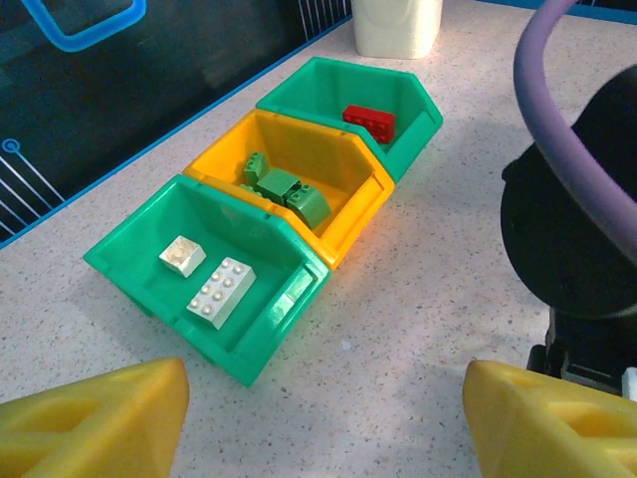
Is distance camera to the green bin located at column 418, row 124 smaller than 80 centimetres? yes
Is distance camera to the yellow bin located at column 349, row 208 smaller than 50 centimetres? yes
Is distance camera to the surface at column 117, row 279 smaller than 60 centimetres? yes
